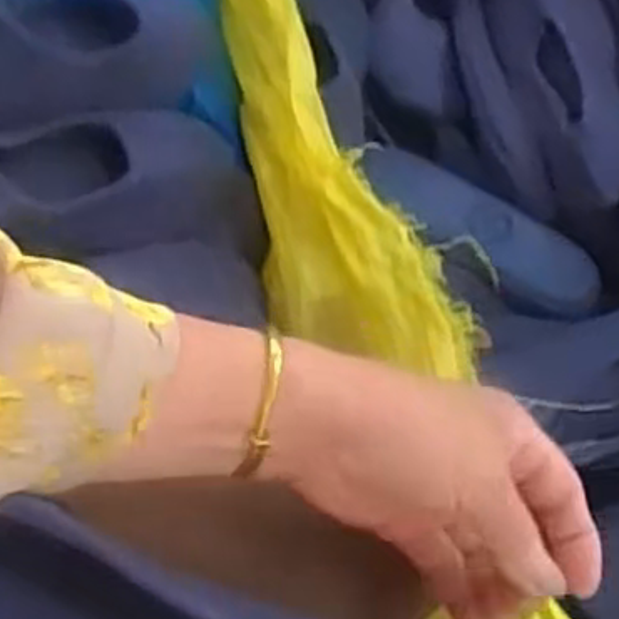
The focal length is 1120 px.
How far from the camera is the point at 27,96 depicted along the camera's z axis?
64.8 cm

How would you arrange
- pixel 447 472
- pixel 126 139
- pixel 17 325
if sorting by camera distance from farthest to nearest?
pixel 126 139
pixel 447 472
pixel 17 325

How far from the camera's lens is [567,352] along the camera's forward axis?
79.7 centimetres

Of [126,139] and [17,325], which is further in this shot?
[126,139]

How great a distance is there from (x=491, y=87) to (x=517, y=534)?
0.57 metres

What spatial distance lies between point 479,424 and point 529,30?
57.8 centimetres

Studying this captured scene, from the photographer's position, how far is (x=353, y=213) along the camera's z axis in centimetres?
69.4

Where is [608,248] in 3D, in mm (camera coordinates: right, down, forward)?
(215, -44, 834)

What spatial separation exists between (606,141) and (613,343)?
0.16 metres

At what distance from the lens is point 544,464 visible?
0.45 metres

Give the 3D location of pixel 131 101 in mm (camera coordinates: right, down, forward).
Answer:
(-119, -138, 740)

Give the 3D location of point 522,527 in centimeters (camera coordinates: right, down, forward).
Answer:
(7.8, 8.1, 41.9)

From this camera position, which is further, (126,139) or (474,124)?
(474,124)

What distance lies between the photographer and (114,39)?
2.367ft

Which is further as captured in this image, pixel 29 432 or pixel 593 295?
pixel 593 295

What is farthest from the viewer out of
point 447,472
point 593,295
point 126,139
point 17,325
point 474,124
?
point 474,124

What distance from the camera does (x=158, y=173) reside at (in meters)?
0.76

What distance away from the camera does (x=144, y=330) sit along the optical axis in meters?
0.37

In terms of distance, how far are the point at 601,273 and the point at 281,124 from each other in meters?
0.26

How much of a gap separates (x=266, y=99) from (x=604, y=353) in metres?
0.29

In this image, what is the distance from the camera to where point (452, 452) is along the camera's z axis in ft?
1.31

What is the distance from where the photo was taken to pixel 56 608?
40.4 cm

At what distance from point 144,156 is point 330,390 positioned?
39.8 cm
